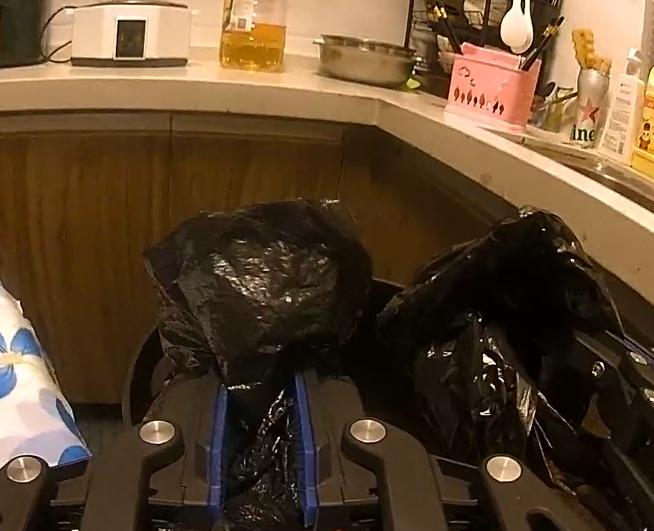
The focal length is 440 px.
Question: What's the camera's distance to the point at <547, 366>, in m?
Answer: 0.136 m.

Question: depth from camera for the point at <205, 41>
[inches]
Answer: Estimated at 41.3 in.

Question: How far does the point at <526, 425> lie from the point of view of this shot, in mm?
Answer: Estimated at 126 mm.

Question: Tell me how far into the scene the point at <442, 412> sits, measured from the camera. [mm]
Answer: The camera is 144 mm from the point at <442, 412>.

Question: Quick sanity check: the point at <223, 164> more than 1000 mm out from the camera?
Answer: No.

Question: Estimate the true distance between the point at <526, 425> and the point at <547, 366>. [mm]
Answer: Estimated: 22 mm.

